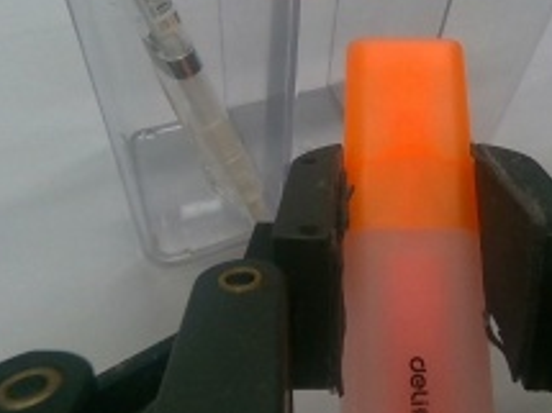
- Tell me which of the pen at (165, 57) and the spot at (337, 260) sits nearer to the lens.
- the spot at (337, 260)
- Am I right that the highlighter at (412, 262) is closer to the camera than the spot at (291, 126), or not?
- yes
- what is distance between the highlighter at (412, 262) and the pen at (165, 57)
Roughly is fine.
- 7 cm
- Depth estimate for the spot at (460, 101), please. Roughly is fine.
- 9 cm
- Range to the spot at (478, 26)? Roughly is fine.
- 14 cm
